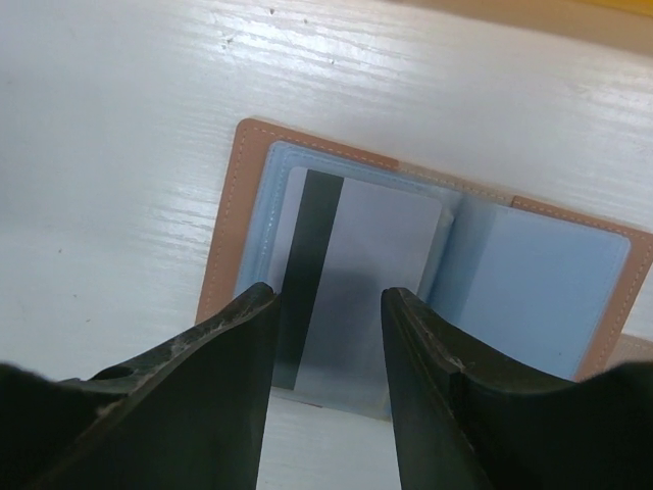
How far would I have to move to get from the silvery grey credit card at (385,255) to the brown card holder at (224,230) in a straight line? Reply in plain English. 6.1 cm or so.
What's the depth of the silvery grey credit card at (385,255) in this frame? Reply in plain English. 16.1 cm or so.
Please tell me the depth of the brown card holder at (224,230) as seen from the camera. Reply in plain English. Close to 16.7 cm.
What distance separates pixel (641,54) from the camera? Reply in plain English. Roughly 14.7 cm from the viewpoint.
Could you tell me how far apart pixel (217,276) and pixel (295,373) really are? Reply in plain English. roughly 4.9 cm
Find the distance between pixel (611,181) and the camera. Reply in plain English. Looks like 15.8 cm.
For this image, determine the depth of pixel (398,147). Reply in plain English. Approximately 15.8 cm.
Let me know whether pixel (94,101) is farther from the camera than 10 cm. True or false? True
